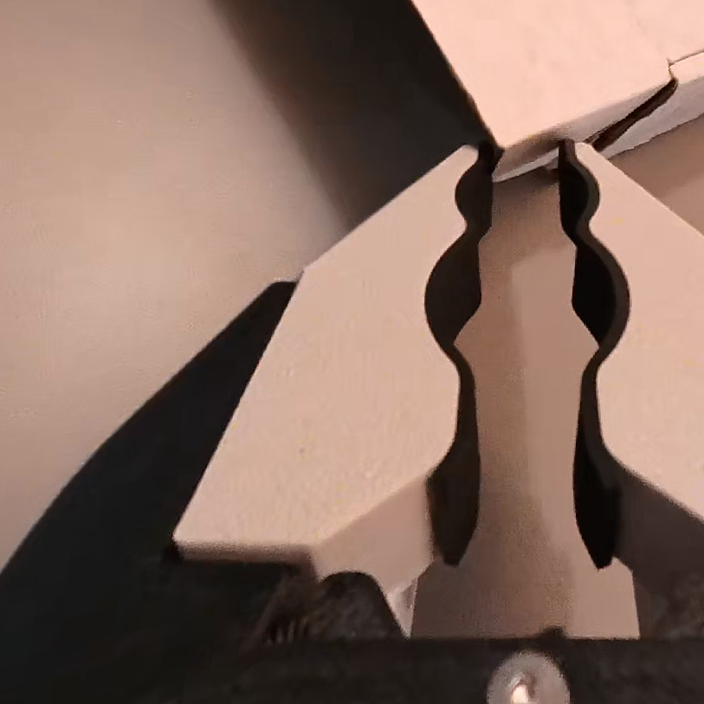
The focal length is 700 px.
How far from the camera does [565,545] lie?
0.522 feet

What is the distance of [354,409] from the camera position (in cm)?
8.1

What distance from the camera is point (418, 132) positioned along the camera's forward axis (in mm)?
174

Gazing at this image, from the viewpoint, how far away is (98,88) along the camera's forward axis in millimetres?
154

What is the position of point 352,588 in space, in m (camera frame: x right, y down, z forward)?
(0.001, 0.019, 0.066)

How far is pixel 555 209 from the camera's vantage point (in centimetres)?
18.0

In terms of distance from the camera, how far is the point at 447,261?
0.099m

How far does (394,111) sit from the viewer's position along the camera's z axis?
0.173m

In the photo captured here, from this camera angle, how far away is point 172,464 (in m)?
0.080

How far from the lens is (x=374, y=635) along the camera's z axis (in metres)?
0.063
